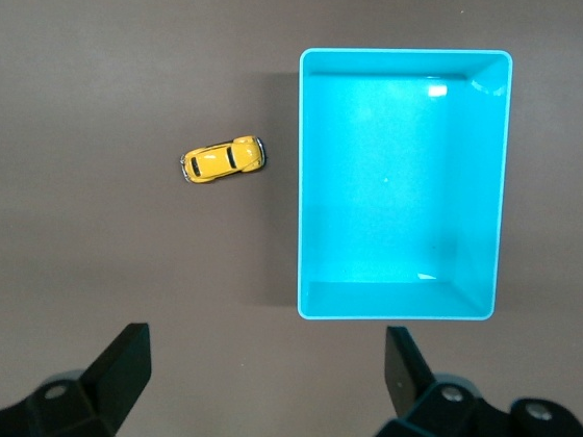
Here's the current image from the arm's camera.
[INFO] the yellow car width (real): 4 centimetres
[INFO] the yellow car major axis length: 12 centimetres
